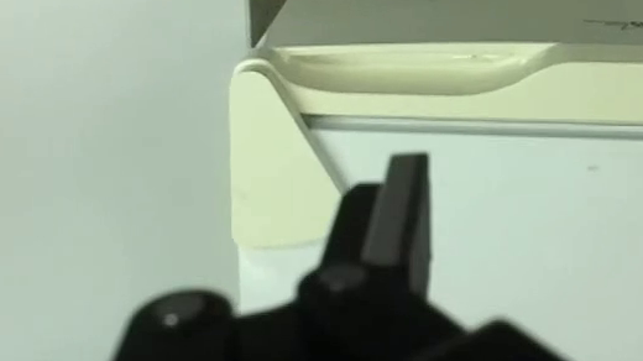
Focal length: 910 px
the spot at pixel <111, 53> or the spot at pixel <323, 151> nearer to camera the spot at pixel <323, 151>
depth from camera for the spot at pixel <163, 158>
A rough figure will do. about 0.75 meters
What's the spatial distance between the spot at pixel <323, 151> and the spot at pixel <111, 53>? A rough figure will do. about 0.24 meters
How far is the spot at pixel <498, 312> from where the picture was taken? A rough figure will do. about 0.58 meters
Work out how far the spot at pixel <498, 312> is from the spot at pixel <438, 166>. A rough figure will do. about 0.11 meters
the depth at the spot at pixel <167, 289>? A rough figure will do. about 0.80 meters
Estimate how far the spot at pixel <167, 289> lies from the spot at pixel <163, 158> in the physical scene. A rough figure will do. about 0.12 meters
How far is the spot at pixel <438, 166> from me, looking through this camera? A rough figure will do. about 0.54 meters
